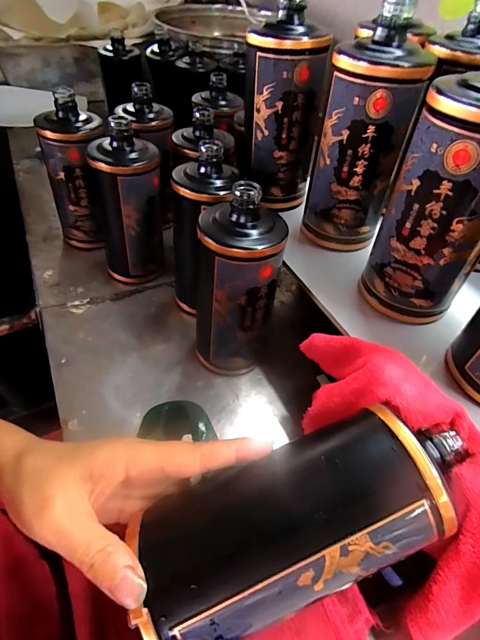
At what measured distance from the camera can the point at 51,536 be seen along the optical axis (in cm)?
17.4

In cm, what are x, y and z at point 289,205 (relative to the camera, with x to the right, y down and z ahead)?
(6.0, -13.8, 43.7)

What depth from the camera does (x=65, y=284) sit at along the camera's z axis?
1.595 feet

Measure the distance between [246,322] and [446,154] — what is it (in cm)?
20.5

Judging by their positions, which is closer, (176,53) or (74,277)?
(74,277)

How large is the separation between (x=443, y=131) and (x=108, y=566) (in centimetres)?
30.5

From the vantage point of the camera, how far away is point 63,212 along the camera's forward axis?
50.5cm

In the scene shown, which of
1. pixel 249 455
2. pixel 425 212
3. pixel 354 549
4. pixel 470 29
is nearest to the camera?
pixel 354 549

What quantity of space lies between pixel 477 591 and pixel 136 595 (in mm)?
181

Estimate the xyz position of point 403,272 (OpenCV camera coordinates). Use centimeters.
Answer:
(13.0, -3.7, 28.7)

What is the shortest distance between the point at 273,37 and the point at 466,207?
0.24 m

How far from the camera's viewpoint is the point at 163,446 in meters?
0.21

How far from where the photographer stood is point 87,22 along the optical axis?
79.7cm

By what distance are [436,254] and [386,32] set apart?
0.17 metres

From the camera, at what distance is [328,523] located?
184 mm

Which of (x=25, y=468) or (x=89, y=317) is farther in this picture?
(x=89, y=317)

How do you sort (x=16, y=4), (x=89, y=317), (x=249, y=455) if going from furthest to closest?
1. (x=16, y=4)
2. (x=89, y=317)
3. (x=249, y=455)

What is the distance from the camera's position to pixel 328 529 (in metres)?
0.18

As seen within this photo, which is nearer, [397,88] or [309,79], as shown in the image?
[397,88]

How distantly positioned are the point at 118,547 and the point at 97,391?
0.723ft

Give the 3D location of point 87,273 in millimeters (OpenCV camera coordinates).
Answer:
(-215, -66, 511)

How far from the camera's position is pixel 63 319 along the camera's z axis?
1.471 ft

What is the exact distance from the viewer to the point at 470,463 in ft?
0.69
